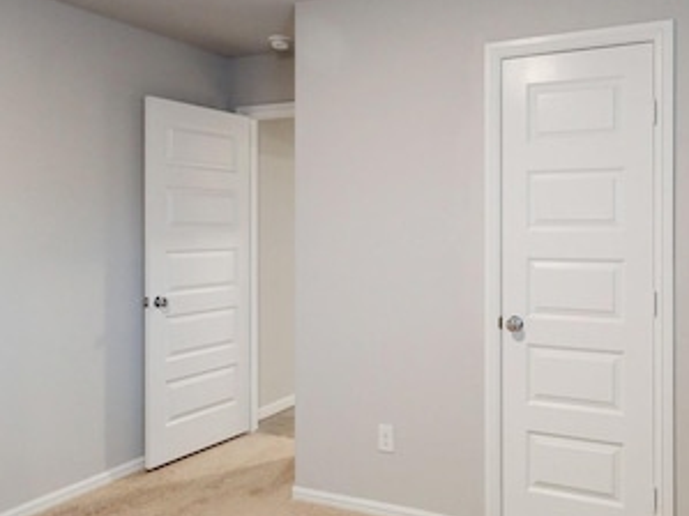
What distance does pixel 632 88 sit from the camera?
2.58 metres

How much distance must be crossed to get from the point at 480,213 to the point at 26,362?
225 cm

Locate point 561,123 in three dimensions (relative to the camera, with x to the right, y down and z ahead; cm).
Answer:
(89, -55, 274)

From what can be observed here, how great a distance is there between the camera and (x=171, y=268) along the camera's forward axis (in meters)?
4.07

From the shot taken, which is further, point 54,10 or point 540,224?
point 54,10

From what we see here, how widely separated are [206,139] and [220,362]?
1.36 metres

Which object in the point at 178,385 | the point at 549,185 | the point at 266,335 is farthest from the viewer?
the point at 266,335

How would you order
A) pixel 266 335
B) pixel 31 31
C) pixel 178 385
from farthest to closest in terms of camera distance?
pixel 266 335 > pixel 178 385 > pixel 31 31

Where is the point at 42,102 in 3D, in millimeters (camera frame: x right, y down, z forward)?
(-1434, -757, 3520)

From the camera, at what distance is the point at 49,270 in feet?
11.7

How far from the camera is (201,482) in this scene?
3775 mm

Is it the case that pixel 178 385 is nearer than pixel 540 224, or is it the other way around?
pixel 540 224

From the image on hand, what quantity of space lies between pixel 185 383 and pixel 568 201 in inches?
97.9

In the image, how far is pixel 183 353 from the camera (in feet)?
13.6

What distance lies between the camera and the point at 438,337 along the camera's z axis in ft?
10.1

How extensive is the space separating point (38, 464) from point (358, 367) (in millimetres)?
1598

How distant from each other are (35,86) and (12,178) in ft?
1.52

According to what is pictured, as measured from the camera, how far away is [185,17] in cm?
375

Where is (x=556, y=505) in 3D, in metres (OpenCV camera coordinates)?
(0.89, 1.02, 2.83)

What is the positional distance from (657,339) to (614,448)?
1.58 feet

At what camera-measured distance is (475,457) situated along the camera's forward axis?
118 inches

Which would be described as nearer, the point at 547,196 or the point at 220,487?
the point at 547,196

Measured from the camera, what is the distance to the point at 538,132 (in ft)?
9.17
